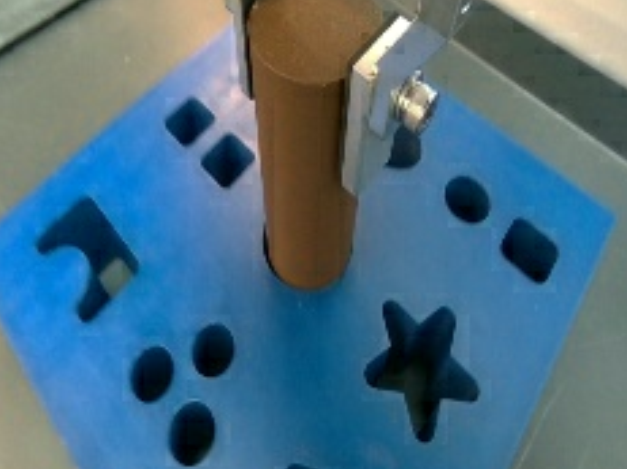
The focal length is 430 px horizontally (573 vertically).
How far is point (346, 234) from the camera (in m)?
0.16
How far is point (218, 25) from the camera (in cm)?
35.6
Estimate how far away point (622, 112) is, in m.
0.27
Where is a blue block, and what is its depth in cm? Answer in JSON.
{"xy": [261, 391], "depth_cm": 17.3}
